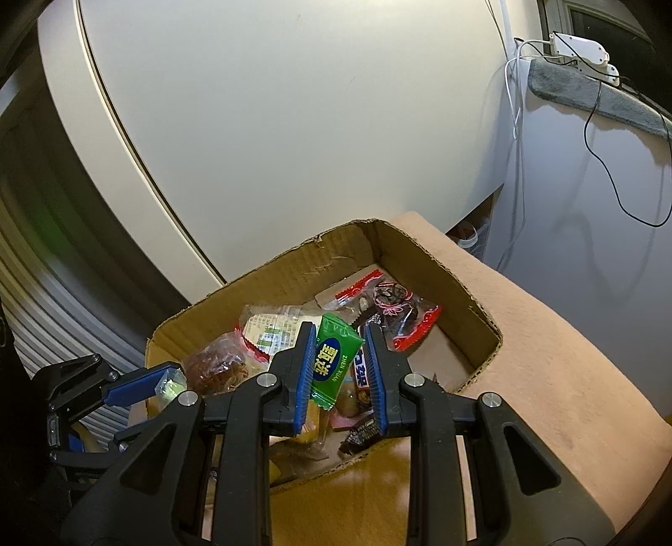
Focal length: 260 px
* **green packet (x, y):** 333,363
* **lens-to-cardboard box at 294,269 distance:** 24.0 cm
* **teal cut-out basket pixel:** Teal cut-out basket not found
